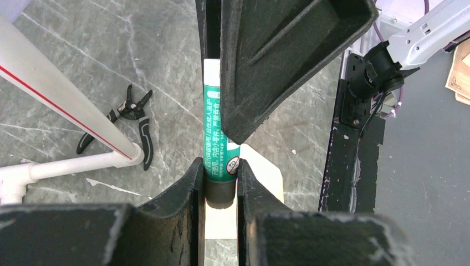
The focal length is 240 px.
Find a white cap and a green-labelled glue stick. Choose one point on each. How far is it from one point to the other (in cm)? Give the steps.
White cap: pixel (211, 75), depth: about 10.8 cm
Green-labelled glue stick: pixel (220, 149), depth: about 11.6 cm
Gap in the image plane: about 3.4 cm
Depth gap = 11.6 - 10.8 = 0.8 cm
Total distance = sqrt(gap in the image plane^2 + depth gap^2) = sqrt(3.4^2 + 0.8^2) = 3.5 cm
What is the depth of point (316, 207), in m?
0.476
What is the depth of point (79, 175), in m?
0.420
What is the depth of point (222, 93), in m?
0.101
